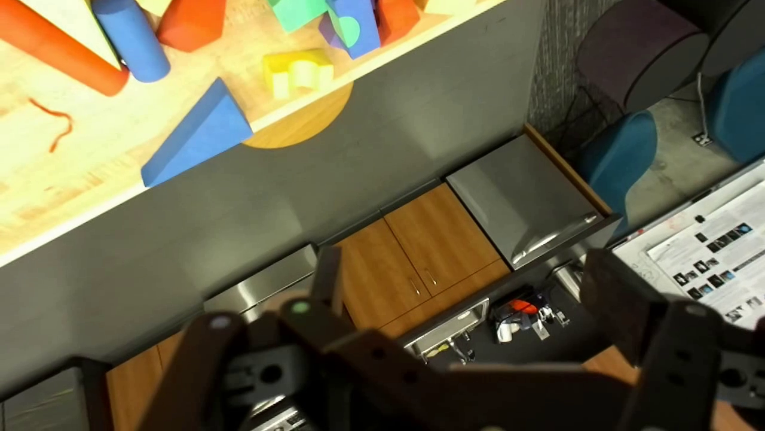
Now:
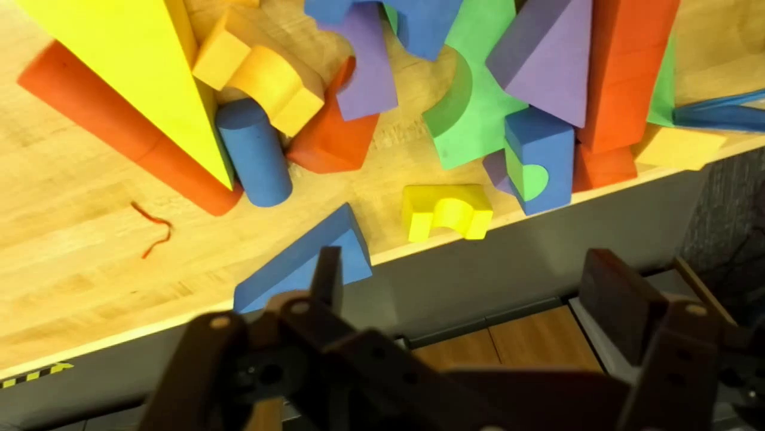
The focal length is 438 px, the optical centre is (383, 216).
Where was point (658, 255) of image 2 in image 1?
[511, 124]
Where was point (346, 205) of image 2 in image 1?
[219, 79]
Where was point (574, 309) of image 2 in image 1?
[452, 186]
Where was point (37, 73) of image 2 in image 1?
out of view
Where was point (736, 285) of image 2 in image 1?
[572, 139]
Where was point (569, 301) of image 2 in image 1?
[446, 179]
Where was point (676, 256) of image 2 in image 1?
[524, 123]
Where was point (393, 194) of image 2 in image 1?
[255, 65]
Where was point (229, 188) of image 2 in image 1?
[117, 67]
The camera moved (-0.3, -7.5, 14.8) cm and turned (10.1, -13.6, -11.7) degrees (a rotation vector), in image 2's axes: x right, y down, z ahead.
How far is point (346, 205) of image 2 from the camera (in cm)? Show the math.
Same point in image 1: (219, 79)
Lens distortion: small
Without the rotation = (219, 79) rotated by (-10.1, 13.6, 11.7) degrees = (354, 147)
Shift in y = 147 - 205 = -58 px
Pixels from centre = 147 - 216 = -69 px
Depth = (focal length * move down - pixels from centre * move ahead) / shift = (438 * (-7.5) - (-69) * 14.8) / (-58) = (-3285 - (-1021.2)) / (-58) = -2263.8 / (-58) = 39.0 cm
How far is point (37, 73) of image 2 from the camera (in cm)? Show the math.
Same point in image 1: out of view, so can't triangulate
Depth by eye: about 24.3 cm
